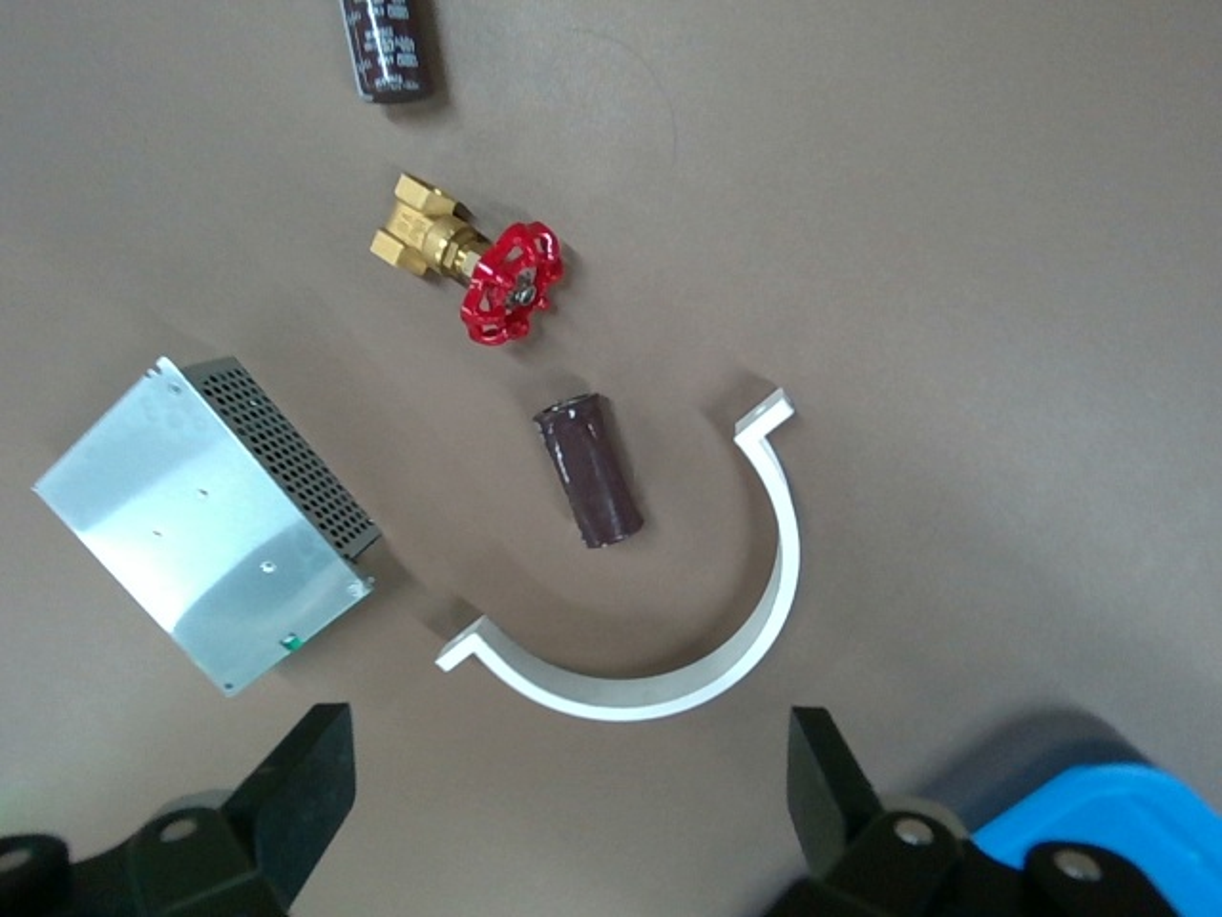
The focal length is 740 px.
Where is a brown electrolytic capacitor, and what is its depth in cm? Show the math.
Location: (587, 472)
Opposite edges: (567, 401), (622, 539)
Span in the image = √((622 − 567)² + (539 − 401)²) = 149 px
Actual span ≈ 6.2 cm
Depth = focal length × actual span / span in the image = 740 × 6.2 / 149 = 30.8 cm
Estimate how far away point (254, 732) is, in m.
0.40
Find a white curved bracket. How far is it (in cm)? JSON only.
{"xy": [718, 669], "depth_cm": 33.4}
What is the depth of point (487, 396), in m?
0.33
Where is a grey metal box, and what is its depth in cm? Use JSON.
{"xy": [201, 518], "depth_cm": 32.2}
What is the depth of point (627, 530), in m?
0.31
